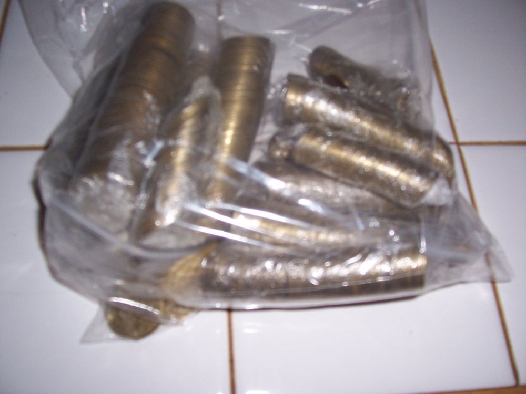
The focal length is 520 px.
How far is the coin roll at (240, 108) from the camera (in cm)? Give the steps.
Edges: (250, 35), (217, 200)
True size ~ 7.0 cm
Size in the image = sqrt((250 - 217)**2 + (200 - 35)**2) = 168 px
Distance from the camera = focal length * true size / size in the image = 520 * 7.0 / 168 = 21.7 cm
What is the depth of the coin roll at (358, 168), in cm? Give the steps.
Edges: (274, 135), (447, 200)
True size ~ 7.3 cm
Size in the image = sqrt((447 - 274)**2 + (200 - 135)**2) = 185 px
Distance from the camera = focal length * true size / size in the image = 520 * 7.3 / 185 = 20.5 cm
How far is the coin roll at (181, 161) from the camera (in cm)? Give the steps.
Edges: (199, 77), (182, 248)
True size ~ 6.9 cm
Size in the image = sqrt((199 - 182)**2 + (248 - 77)**2) = 172 px
Distance from the camera = focal length * true size / size in the image = 520 * 6.9 / 172 = 20.9 cm
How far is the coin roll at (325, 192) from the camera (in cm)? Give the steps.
Edges: (265, 179), (414, 212)
True size ~ 6.2 cm
Size in the image = sqrt((414 - 265)**2 + (212 - 179)**2) = 153 px
Distance from the camera = focal length * true size / size in the image = 520 * 6.2 / 153 = 21.1 cm
